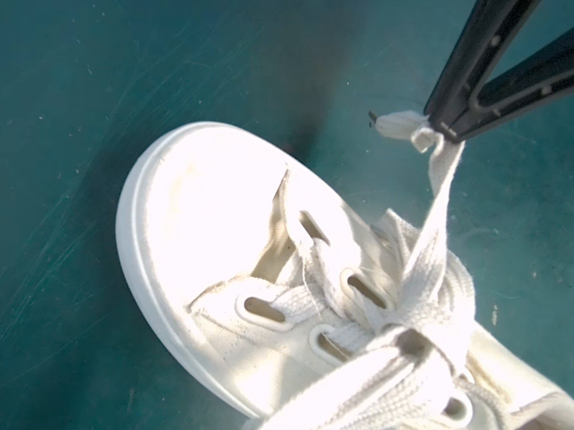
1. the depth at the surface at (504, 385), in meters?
0.123 m.
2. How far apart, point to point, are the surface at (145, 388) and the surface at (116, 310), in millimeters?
Looks like 37 mm.
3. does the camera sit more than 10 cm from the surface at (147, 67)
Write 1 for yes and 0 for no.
1
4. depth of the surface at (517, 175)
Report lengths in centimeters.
It's about 25.8 cm away.
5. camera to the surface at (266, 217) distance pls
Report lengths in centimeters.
Close to 14.3 cm.
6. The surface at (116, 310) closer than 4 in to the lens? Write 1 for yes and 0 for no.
0
